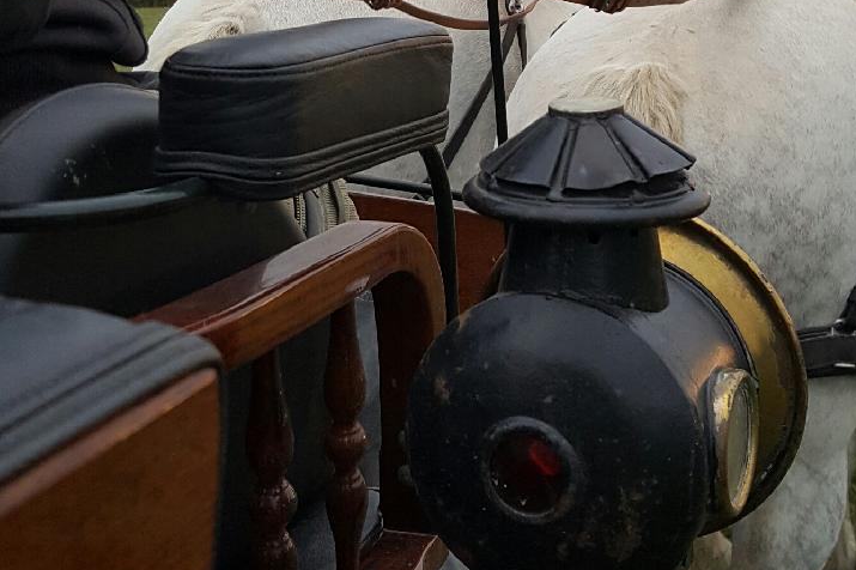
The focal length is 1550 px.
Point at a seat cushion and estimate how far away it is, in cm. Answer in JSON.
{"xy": [304, 103], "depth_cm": 104.2}
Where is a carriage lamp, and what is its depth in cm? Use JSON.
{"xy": [592, 382], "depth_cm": 95.1}
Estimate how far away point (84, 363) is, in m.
0.783
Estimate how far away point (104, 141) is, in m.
1.086
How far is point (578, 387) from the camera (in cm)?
95.1
